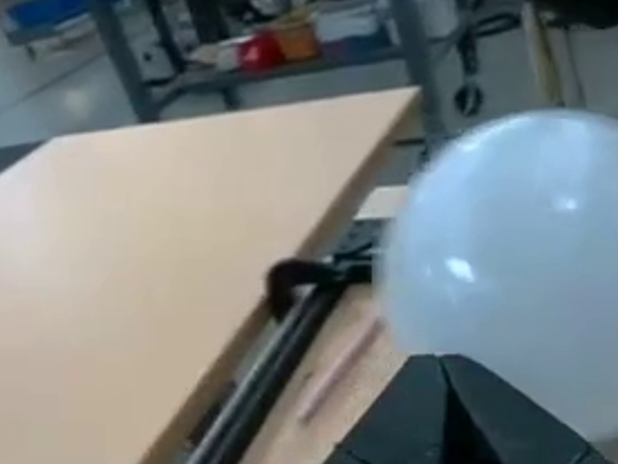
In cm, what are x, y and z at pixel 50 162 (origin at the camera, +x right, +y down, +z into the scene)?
(-43.9, -11.7, 129.0)

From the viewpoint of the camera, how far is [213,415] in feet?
1.907

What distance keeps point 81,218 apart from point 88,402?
43.1 centimetres

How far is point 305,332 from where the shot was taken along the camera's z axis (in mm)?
601

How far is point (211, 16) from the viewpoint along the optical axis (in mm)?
3192

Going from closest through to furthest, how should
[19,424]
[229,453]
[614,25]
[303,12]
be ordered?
[614,25], [229,453], [19,424], [303,12]

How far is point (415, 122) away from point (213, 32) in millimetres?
2381

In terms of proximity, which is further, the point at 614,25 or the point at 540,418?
the point at 614,25

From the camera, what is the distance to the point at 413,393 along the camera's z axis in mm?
87

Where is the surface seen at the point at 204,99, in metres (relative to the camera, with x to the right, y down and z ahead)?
(-0.426, -0.547, 3.099)

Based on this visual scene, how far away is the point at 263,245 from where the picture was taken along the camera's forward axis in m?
0.764

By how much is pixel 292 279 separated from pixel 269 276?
0.022 metres

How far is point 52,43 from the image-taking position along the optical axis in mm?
6034

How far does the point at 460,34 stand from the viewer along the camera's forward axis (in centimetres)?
261.7

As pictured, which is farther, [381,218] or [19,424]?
[381,218]

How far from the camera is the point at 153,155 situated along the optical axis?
1152mm

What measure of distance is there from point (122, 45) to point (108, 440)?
8.279 feet
